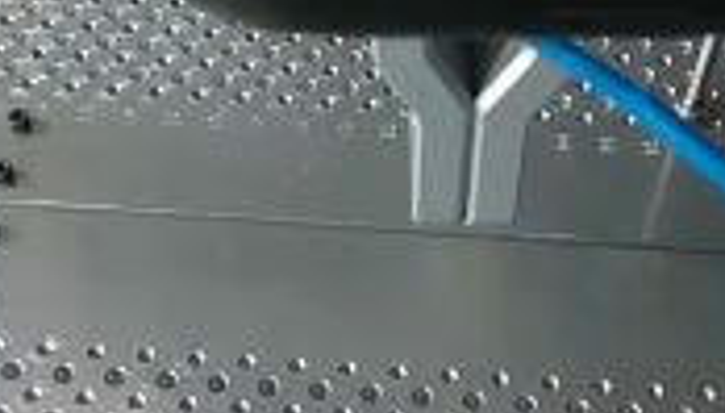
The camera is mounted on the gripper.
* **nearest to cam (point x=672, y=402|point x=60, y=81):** Point x=672, y=402
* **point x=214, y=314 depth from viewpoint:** 51.6 cm
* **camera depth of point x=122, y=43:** 60.7 cm
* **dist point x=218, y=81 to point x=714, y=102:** 23.3 cm
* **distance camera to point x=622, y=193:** 55.7 cm
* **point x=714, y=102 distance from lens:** 59.1 cm
